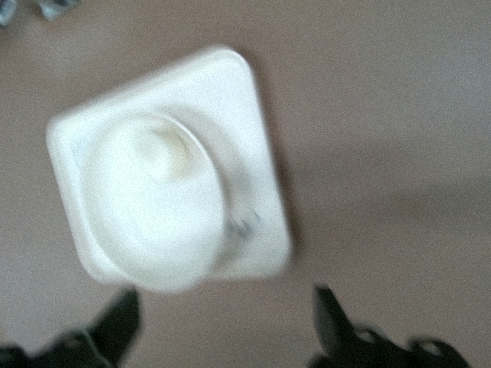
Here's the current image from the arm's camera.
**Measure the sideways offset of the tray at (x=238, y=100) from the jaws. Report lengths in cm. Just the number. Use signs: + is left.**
-0.4

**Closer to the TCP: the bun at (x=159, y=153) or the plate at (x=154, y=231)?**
bun

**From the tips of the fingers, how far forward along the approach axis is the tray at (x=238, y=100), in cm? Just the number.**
13.8

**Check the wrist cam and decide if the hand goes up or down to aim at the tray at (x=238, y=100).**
up

